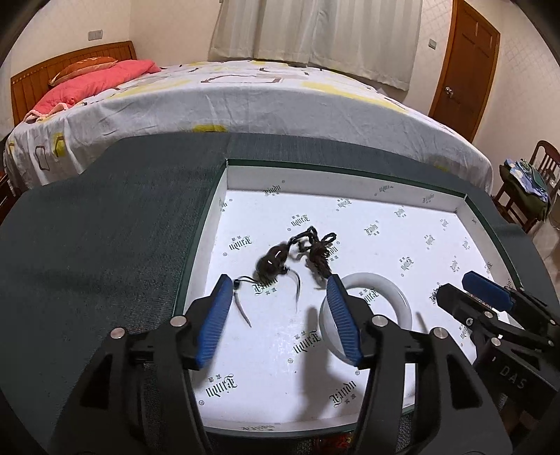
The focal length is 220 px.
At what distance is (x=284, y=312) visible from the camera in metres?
0.133

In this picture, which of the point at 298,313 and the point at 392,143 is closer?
the point at 298,313

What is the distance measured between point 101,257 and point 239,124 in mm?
352

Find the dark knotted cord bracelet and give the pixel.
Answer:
(320,253)

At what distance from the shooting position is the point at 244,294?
13.9 centimetres

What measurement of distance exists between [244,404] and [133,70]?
1500 mm

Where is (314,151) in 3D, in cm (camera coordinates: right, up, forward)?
(5.6, 12.5, 34.2)

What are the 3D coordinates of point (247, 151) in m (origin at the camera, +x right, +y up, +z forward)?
(-0.051, 0.117, 0.322)

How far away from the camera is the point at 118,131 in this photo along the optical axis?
37.7 cm

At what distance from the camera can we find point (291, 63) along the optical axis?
131.3 centimetres

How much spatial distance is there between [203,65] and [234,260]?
1354 millimetres

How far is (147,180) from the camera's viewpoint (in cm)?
22.1

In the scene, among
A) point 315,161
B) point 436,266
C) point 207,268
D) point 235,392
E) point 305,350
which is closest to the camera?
point 235,392

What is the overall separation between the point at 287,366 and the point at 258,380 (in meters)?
0.019

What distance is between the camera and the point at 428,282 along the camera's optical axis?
0.158 meters

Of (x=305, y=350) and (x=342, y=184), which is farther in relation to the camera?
(x=342, y=184)

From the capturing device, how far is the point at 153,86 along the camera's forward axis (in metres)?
0.440

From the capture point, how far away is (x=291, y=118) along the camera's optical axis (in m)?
0.390
